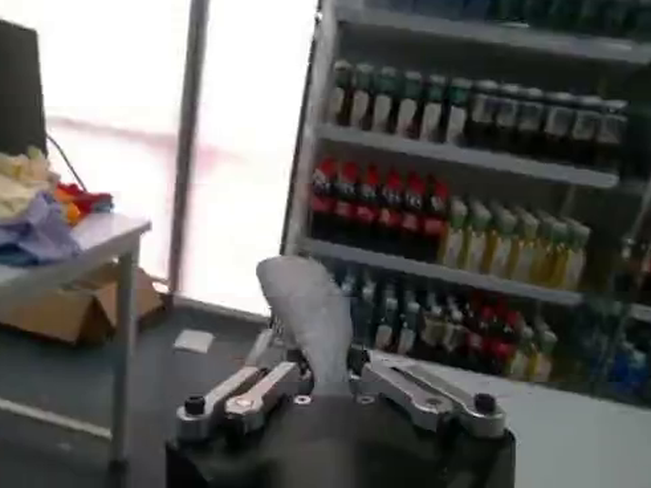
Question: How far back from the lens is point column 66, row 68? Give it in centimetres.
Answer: 204 cm

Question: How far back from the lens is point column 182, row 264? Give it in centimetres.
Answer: 218 cm

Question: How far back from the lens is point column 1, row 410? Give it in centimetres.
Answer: 128 cm

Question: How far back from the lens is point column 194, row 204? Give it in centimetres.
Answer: 210 cm

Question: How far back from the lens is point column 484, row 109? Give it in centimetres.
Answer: 132 cm

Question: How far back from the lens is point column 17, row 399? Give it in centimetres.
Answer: 142 cm

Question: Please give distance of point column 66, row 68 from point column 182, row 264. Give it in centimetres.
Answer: 110 cm

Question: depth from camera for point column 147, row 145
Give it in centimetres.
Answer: 209 cm

